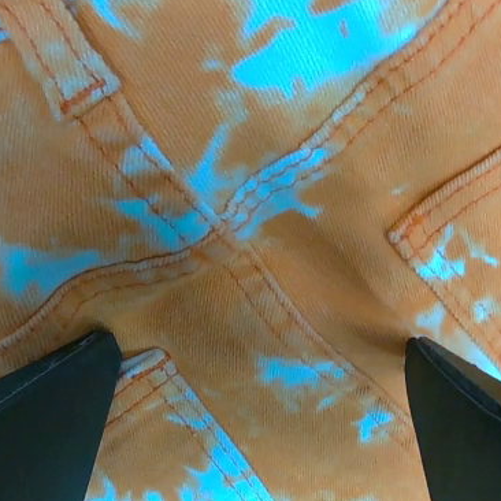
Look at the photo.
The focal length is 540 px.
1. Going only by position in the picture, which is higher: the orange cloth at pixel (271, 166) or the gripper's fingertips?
The orange cloth at pixel (271, 166)
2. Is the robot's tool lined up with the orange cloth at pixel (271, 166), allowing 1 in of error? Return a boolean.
False
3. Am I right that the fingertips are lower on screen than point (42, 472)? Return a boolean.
False
